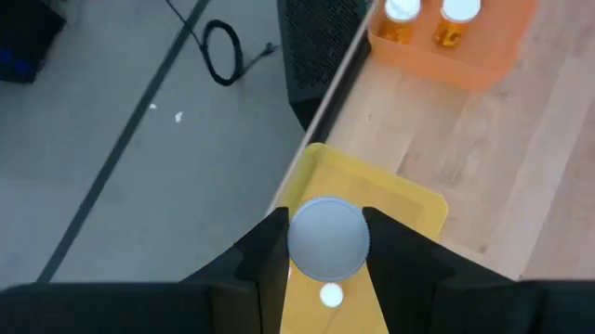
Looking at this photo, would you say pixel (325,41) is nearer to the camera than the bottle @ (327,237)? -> No
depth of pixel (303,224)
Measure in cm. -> 9.4 centimetres
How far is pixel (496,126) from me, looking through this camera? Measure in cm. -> 40.6 centimetres
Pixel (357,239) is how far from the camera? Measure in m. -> 0.094 metres
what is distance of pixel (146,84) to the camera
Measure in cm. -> 154.6 centimetres
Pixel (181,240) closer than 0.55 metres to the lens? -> No
